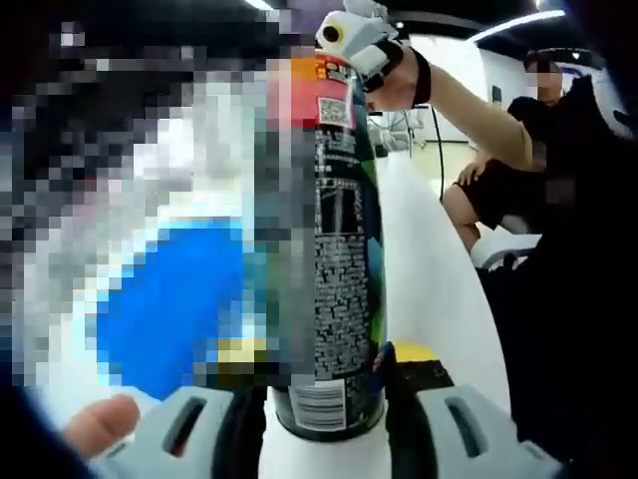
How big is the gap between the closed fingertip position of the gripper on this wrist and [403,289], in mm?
109

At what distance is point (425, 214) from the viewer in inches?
11.75

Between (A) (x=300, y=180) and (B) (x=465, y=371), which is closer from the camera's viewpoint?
(A) (x=300, y=180)

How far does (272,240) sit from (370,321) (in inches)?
1.79

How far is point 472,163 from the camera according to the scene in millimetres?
658

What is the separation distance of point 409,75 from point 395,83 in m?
0.021

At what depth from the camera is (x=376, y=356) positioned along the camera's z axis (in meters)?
0.076

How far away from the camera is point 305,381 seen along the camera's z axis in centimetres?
7.0

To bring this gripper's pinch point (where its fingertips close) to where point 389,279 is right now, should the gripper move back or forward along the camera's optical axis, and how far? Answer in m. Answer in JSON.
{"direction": "forward", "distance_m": 0.088}

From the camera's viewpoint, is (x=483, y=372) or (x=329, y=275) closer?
(x=329, y=275)

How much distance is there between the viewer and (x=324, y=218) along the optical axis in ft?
0.221

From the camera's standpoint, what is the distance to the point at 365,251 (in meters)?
0.073

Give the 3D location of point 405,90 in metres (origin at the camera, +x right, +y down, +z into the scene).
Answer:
(0.093, -0.182, 0.187)

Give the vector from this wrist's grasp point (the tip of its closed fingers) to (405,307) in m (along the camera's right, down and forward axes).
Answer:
(0.076, 0.009, 0.057)

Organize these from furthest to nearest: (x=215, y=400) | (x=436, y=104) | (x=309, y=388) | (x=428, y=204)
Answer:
1. (x=428, y=204)
2. (x=436, y=104)
3. (x=309, y=388)
4. (x=215, y=400)

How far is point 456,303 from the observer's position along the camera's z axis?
6.60 inches

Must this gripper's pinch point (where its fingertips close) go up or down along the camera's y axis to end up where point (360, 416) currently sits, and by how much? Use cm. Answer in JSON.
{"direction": "down", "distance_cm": 2.7}

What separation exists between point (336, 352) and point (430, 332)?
0.125m

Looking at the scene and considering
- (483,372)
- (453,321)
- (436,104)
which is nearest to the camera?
(483,372)

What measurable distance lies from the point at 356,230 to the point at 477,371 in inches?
6.13

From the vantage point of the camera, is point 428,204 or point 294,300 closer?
point 294,300

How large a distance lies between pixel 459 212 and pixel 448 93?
600 millimetres

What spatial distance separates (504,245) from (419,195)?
22.0cm

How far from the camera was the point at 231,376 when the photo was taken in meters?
0.066

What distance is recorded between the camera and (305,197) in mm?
67

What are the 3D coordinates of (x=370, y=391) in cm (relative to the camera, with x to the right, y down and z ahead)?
(1.9, 6.4, 7.4)

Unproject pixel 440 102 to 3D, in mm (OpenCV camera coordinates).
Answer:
(153, -191, 205)
